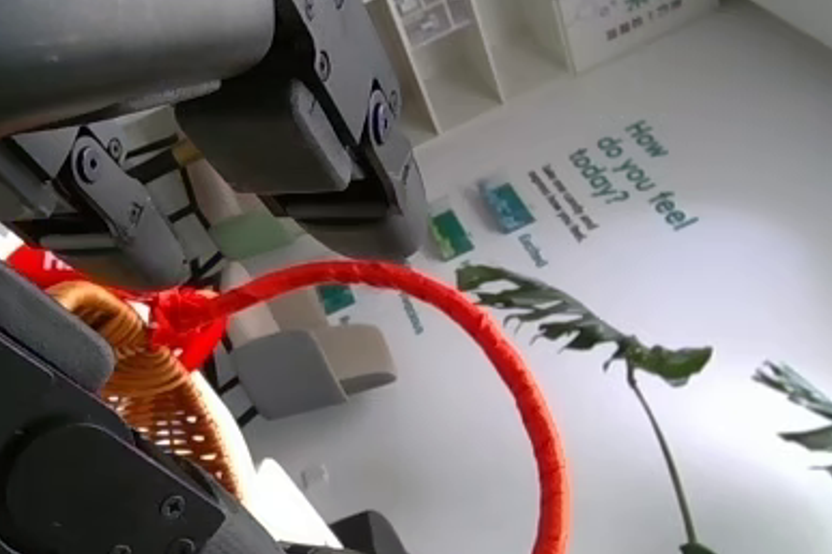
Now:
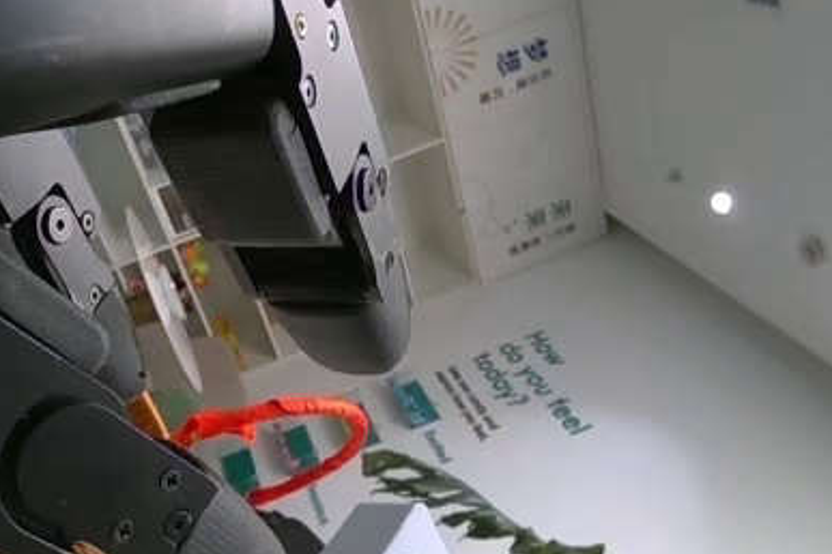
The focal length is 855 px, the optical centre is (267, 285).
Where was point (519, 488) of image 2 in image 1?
[617, 286]
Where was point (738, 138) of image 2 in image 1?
out of view
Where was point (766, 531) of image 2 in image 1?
out of view
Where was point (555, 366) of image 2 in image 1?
[658, 157]
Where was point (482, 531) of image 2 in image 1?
[583, 341]
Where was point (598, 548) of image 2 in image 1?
[705, 351]
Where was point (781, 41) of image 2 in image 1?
out of view
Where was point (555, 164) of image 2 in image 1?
out of view
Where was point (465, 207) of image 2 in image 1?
out of view
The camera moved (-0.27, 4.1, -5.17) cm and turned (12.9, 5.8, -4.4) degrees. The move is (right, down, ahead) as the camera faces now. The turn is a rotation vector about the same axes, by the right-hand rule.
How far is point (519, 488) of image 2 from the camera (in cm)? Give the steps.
In image 1: (617, 286)
Lens distortion: small
Without the rotation = (617, 286) rotated by (-12.9, -5.8, 4.4) degrees = (519, 502)
Shift in y = 502 - 488 = 14 px
Pixels from centre = 502 - 285 = 217 px
Depth = (focal length * move down - pixels from centre * move ahead) / shift = (855 * 4.1 - 217 * (-5.17)) / 14 = (3505.5 - (-1121.89)) / 14 = 4627.39 / 14 = 330.5 cm
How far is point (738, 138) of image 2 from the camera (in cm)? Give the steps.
In image 1: out of view, so can't triangulate
Depth by eye ~ 314.6 cm
